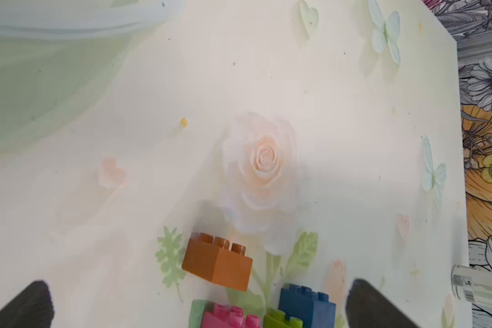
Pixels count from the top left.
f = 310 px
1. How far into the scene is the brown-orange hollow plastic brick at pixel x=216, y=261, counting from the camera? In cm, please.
Approx. 18.7 centimeters.
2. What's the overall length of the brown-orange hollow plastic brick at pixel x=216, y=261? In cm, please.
Approx. 4.4 centimeters.
